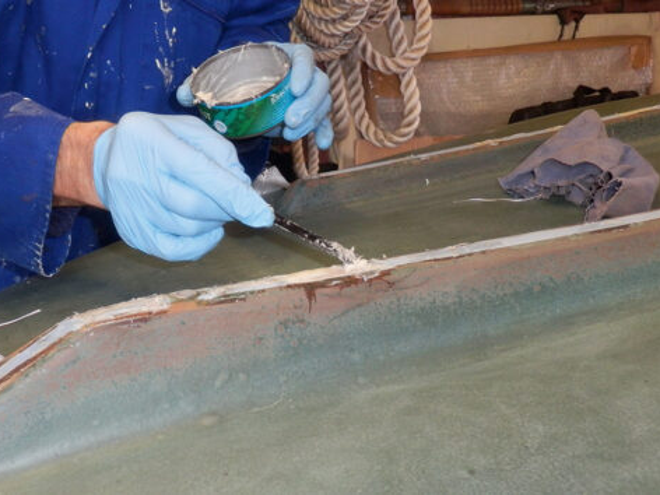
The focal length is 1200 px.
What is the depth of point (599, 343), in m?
0.876
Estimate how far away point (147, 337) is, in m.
0.833
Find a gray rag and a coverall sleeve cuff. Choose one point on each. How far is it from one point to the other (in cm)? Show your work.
Gray rag: pixel (586, 171), depth ≈ 108.5 cm
Coverall sleeve cuff: pixel (32, 193), depth ≈ 91.8 cm
Gap in the image plane ≈ 46.4 cm
Depth gap = 108.5 − 91.8 = 16.7 cm
Straight-line distance = √(gap in the image plane² + depth gap²) = √(46.4² + 16.7²) = 49.3 cm
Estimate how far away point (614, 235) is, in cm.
92.4
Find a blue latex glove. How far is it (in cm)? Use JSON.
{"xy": [172, 185], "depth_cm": 89.5}
